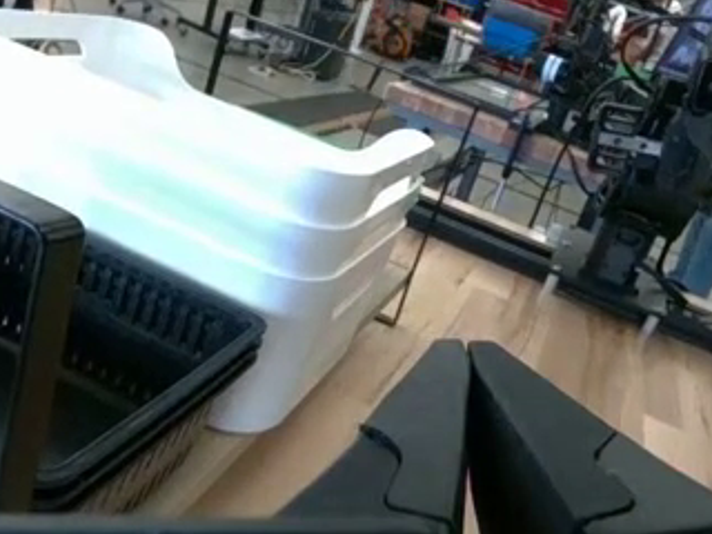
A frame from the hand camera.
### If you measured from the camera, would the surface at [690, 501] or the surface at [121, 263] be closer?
the surface at [690, 501]

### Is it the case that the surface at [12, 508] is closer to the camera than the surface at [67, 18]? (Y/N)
Y

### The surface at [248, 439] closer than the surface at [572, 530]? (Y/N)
N

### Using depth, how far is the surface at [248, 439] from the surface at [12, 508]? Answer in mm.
167 mm

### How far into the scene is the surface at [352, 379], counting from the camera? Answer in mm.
469 mm

